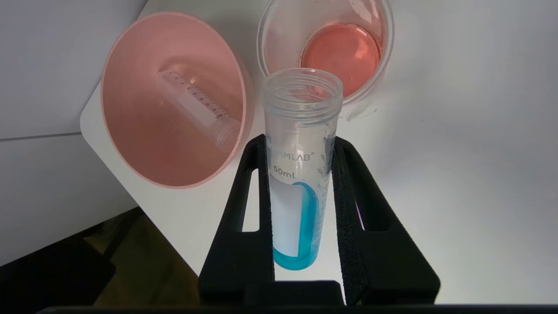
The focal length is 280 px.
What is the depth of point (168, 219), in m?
0.365
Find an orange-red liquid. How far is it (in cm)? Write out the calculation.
Position in the image: (341, 50)
Edges: (314, 34), (372, 75)
Size in the image = √((372 - 314)² + (75 - 34)²) = 71 px
Actual size ≈ 6.7 cm
Depth = focal length · actual size / size in the image = 280 · 6.7 / 71 = 26.4 cm
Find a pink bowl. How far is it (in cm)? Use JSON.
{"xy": [169, 40], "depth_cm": 26.3}
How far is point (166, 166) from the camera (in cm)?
27.8
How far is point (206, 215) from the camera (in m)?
0.345
